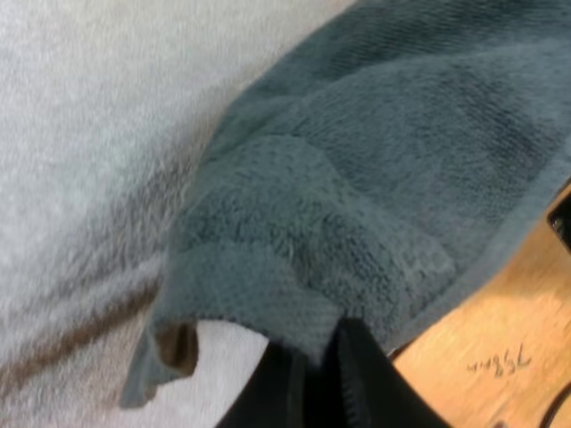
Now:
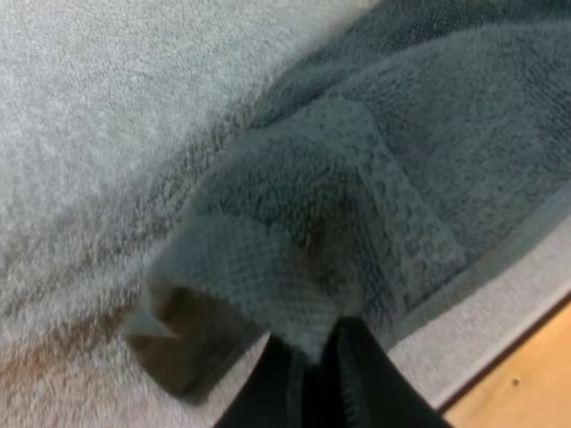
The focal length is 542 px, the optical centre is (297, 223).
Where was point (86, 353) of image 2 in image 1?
out of view
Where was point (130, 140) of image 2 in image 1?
[37, 218]
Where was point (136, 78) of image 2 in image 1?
[42, 166]
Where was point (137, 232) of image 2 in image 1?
[44, 295]
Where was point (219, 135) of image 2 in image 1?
[116, 209]
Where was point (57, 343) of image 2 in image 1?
out of view
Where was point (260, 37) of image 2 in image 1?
[149, 130]
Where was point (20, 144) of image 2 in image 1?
out of view
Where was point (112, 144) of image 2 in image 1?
[21, 222]
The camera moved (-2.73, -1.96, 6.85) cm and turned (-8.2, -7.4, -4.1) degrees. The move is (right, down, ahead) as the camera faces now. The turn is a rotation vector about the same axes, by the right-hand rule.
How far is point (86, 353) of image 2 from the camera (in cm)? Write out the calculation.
Match in image 1: out of view, so can't triangulate
Depth ≈ 28.2 cm
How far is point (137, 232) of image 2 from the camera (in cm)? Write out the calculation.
Match in image 1: (44, 295)
Lens distortion: small
Without the rotation = (44, 295) rotated by (8.2, 7.4, 4.1) degrees = (125, 201)
Parallax in y = 201 − 232 = -31 px
Pixels from centre = 201 − 223 = -22 px
Depth = (focal length × move down − pixels from centre × move ahead) ÷ parallax = (542 × (-1.96) − (-22) × 6.85) ÷ (-31) = (-1062.32 − (-150.7)) ÷ (-31) = -911.62 ÷ (-31) = 29.4 cm
